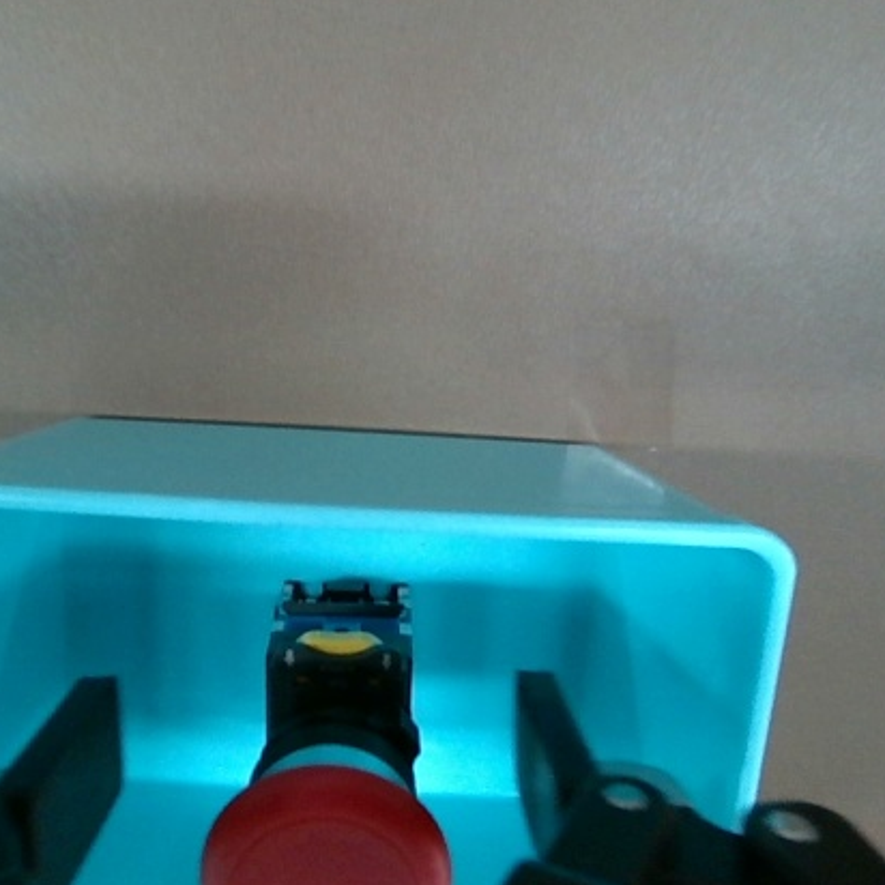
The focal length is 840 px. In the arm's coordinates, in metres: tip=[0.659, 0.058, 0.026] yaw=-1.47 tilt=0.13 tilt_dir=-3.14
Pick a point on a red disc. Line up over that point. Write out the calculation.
Red disc: pixel (314, 832)
Where the gripper would land: (330, 620)
Offset right in the picture ≈ 0.003 m
Offset up in the picture ≈ 0.011 m (measured parallel to the ground, though from here the point appears below the landing spot)
Picture right, in the arm's axes = (cos(yaw), sin(yaw)) = (cos(-1.47), sin(-1.47)) = (0.101, -0.995)
Picture up, in the arm's axes = (-sin(yaw), cos(yaw)) = (0.995, 0.101)
Move = offset right × picture right + offset up × picture up = 0.003 × (0.101, -0.995) + 0.011 × (0.995, 0.101) = (0.011, -0.002) m
Goal = tip + move = (0.659, 0.058) + (0.011, -0.002) = (0.670, 0.056) m
Length of the move = √(0.011² + (-0.002)²) = 0.011 m
Lined up before the move (within 0.02 m)? 0.011 < 0.02, so yes
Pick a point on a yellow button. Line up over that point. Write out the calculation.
Yellow button: pixel (325, 641)
Where the gripper would land: (330, 620)
Offset right in the picture ≈ 0.002 m
Offset up in the picture ≈ 0.018 m (measured parallel to the ground, though from here the point appears below the landing spot)
Picture right, in the arm's axes = (cos(yaw), sin(yaw)) = (cos(-1.47), sin(-1.47)) = (0.101, -0.995)
Picture up, in the arm's axes = (-sin(yaw), cos(yaw)) = (0.995, 0.101)
Move = offset right × picture right + offset up × picture up = 0.002 × (0.101, -0.995) + 0.018 × (0.995, 0.101) = (0.018, 0.000) m
Goal = tip + move = (0.659, 0.058) + (0.018, 0.000) = (0.677, 0.058) m
Length of the move = √(0.018² + 0.000²) = 0.018 m
Lined up before the move (within 0.02 m)? 0.018 < 0.02, so yes
